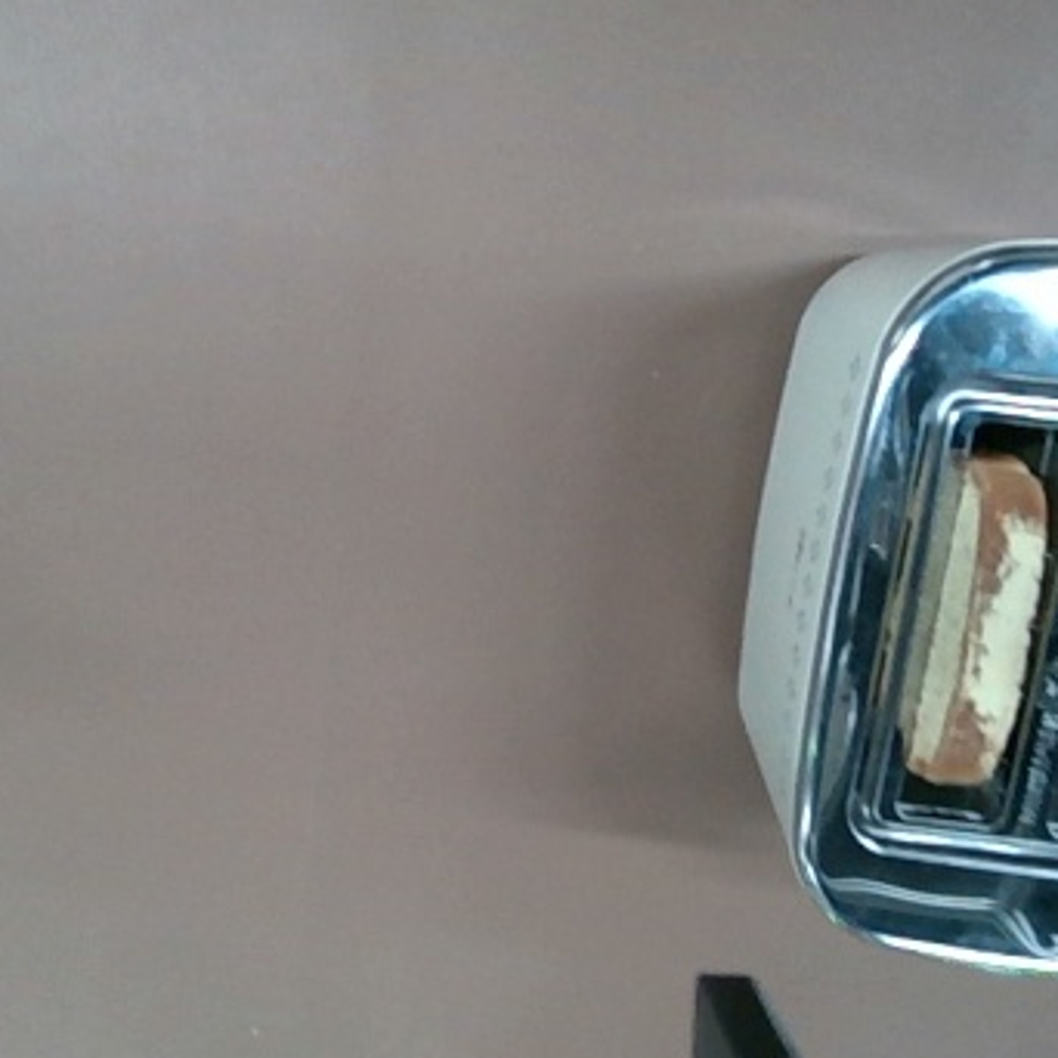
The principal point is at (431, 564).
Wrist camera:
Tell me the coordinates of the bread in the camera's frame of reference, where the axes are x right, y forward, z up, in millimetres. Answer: (166, 354, 11)
